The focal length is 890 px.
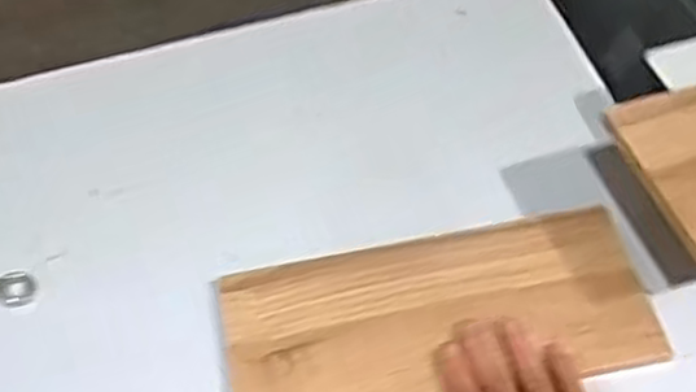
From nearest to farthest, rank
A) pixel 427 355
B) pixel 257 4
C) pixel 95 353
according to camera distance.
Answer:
pixel 427 355 → pixel 95 353 → pixel 257 4

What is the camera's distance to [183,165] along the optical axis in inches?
32.26

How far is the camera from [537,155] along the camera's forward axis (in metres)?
0.772

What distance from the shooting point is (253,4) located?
2.877m

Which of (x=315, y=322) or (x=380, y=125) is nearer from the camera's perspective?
(x=315, y=322)

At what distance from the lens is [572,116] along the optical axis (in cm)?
77.7

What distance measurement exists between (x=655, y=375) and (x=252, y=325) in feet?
0.947

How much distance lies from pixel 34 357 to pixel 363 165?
331 mm

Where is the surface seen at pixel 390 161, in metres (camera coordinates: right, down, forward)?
(0.039, -0.031, 0.816)

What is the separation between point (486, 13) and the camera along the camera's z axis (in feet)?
2.804

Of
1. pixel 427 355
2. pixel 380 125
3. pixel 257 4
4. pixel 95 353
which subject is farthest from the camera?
pixel 257 4

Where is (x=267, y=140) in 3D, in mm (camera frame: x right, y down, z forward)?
(-75, -51, 834)

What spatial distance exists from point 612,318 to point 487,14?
33.5 centimetres

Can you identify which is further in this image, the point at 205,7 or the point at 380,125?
the point at 205,7

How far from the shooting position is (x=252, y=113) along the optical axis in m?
0.845

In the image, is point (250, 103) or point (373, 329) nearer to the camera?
point (373, 329)

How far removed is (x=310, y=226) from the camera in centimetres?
80.5

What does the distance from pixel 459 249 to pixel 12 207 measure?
39.5 centimetres

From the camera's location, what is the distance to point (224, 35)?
885mm

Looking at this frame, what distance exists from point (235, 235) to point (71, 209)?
0.146 metres

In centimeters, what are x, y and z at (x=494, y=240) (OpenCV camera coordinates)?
(11.3, 3.5, 69.4)

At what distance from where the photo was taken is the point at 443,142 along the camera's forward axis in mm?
810

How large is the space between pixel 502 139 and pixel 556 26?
12.7 cm
